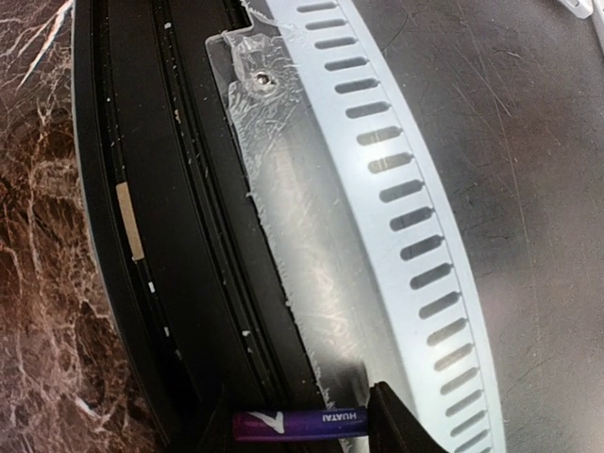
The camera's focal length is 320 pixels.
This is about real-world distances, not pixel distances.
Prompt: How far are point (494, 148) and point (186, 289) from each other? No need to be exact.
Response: 13 centimetres

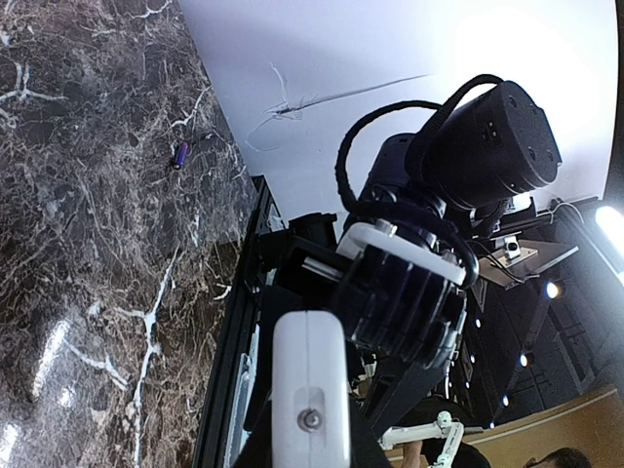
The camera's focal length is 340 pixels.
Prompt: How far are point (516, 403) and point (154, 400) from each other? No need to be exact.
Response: 490 centimetres

